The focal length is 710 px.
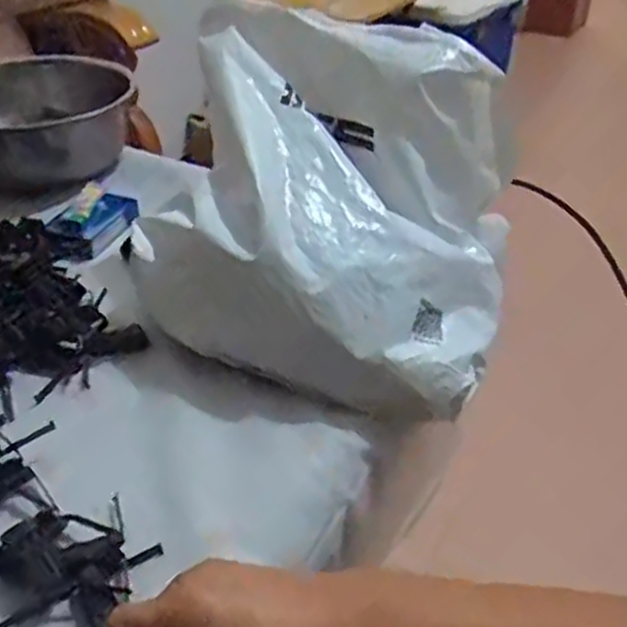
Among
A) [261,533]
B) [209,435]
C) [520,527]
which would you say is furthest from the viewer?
[520,527]

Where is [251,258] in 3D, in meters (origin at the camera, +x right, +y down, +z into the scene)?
(-0.042, -0.038, 0.486)

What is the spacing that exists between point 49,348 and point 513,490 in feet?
2.36

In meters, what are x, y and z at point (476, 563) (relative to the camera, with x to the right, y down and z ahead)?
(0.253, 0.387, 1.100)

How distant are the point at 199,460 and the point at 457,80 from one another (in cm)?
35.0

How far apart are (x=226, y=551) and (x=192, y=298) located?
18.6cm

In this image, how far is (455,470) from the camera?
1.05 meters

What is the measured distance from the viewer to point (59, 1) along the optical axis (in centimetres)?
147.6

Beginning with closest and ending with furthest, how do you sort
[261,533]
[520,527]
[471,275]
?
[261,533] < [471,275] < [520,527]

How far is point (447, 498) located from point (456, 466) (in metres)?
0.06

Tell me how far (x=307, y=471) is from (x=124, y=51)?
1.31 metres

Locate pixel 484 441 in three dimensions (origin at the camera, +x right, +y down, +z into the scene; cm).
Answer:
(24.3, 18.2, 100.7)

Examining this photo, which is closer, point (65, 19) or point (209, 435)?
point (209, 435)

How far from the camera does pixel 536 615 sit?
1.074ft

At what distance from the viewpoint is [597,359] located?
0.84 m

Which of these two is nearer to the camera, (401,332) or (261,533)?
(261,533)

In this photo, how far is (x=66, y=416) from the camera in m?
0.50

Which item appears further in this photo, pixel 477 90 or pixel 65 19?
pixel 65 19

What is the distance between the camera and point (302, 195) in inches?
20.58

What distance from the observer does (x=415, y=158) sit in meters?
0.57

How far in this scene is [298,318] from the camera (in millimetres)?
491

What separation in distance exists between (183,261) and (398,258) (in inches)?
6.17

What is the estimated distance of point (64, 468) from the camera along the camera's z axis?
18.13 inches
